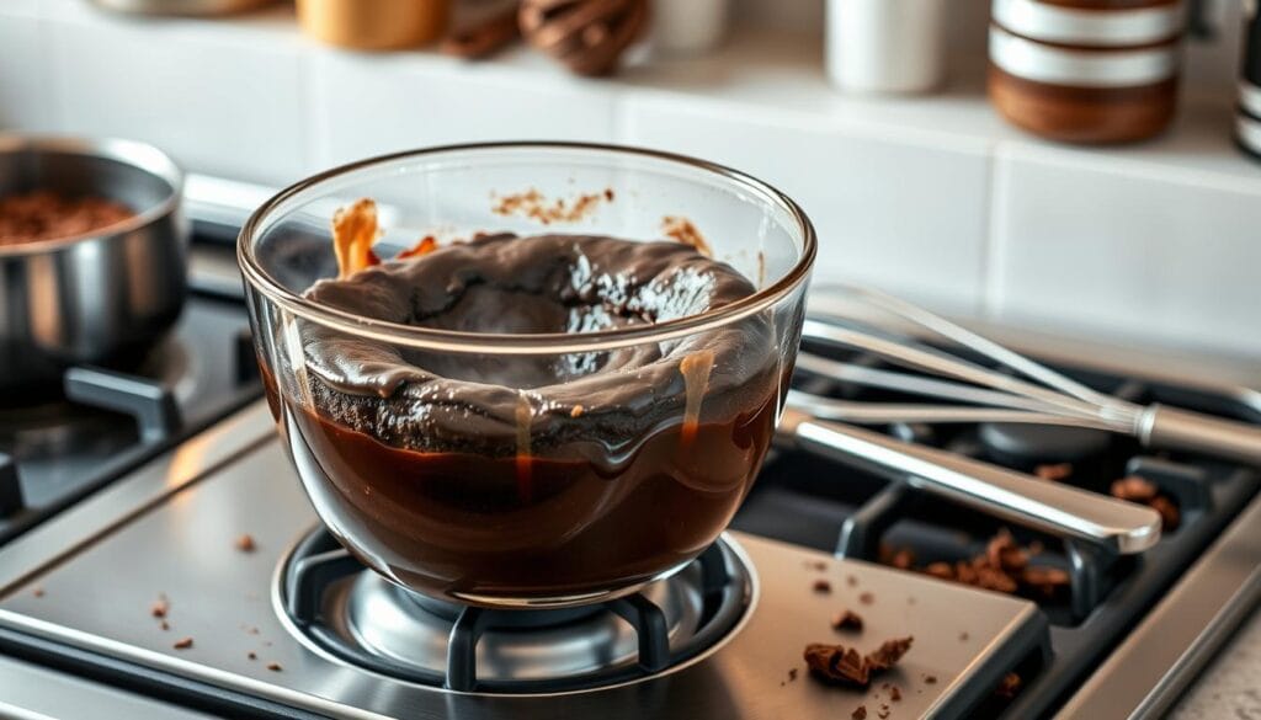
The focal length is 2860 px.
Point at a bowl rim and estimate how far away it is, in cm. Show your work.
Pixel: (525, 339)
Endpoints: (243, 272), (812, 262)
Span in the image = sqrt((812 - 243)**2 + (272 - 262)**2) = 569 px
Real span ~ 21.2 cm
Depth = focal length * real span / span in the image = 2860 * 21.2 / 569 = 106.6 cm
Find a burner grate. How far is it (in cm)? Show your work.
Pixel: (471, 627)
Endpoints: (290, 616), (732, 627)
Span in the image = sqrt((732 - 290)**2 + (627 - 616)**2) = 442 px
Real span ~ 18.3 cm
Depth = focal length * real span / span in the image = 2860 * 18.3 / 442 = 118.4 cm
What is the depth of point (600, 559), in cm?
110.3
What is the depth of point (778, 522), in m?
1.349
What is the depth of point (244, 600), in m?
1.224
